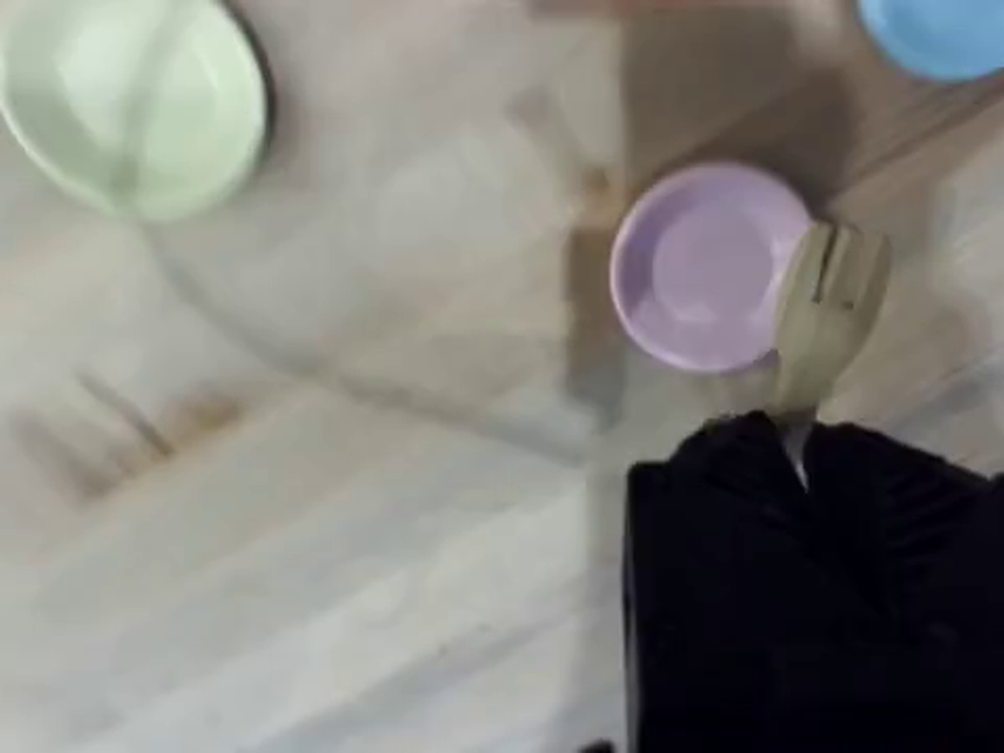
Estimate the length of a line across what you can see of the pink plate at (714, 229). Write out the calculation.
True size ≈ 7.7 cm
Edge pixels: (672, 364), (734, 164)
Apparent size = √((734 - 672)² + (364 - 164)²) = 209 px
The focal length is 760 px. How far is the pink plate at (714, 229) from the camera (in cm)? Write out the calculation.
Depth = focal length × true size / apparent size = 760 × 7.7 / 209 = 28.0 cm
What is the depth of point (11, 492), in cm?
29.6
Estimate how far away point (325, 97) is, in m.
0.26
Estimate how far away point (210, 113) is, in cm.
24.9
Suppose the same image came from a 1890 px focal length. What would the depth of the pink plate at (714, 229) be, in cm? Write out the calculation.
Depth = focal length × true size / apparent size = 1890 × 7.7 / 209 = 69.6 cm
